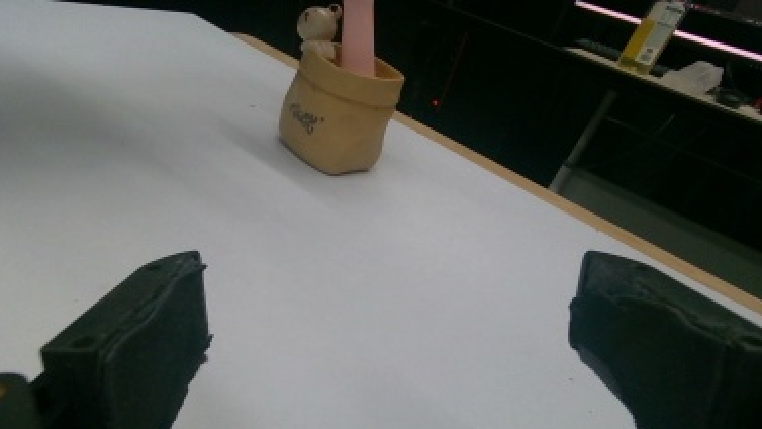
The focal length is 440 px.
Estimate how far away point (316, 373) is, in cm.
18.0
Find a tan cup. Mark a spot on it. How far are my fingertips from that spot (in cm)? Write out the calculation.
Where the fingertips would meet: pixel (387, 268), depth ≈ 11.2 cm
Tan cup: pixel (340, 102), depth ≈ 29.8 cm
Forward = object depth - fingertip depth = 29.8 - 11.2 = 18.6 cm
Right of the fingertips ≈ -1.7 cm
Down from the fingertips ≈ -10.2 cm
Straight-line distance = √(forward² + right² + down²) = √(18.6² + (-1.7)² + (-10.2)²) = 21.3 cm
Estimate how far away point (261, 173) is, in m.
0.30
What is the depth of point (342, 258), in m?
0.25
